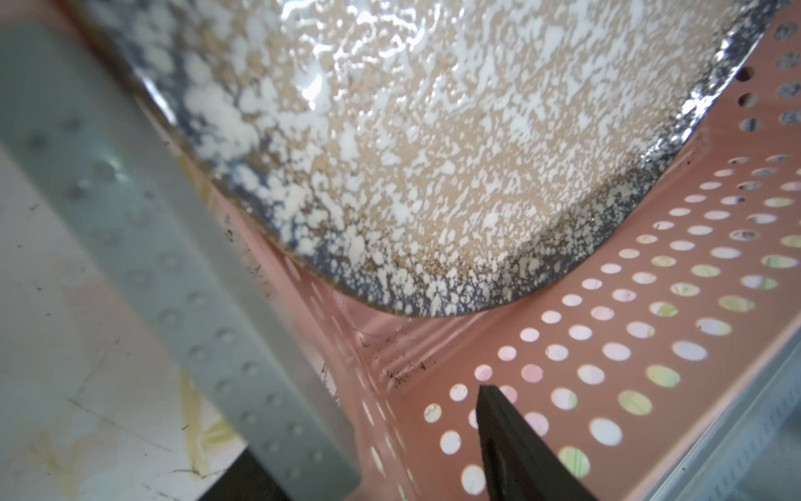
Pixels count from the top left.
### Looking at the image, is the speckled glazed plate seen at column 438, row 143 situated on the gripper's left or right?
right

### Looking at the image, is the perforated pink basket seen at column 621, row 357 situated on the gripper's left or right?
right

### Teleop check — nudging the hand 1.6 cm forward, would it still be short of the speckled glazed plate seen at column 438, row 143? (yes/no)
Yes

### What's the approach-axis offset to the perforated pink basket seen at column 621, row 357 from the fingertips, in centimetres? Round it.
2

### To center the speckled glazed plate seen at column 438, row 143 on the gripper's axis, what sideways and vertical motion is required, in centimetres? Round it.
right 1; up 7

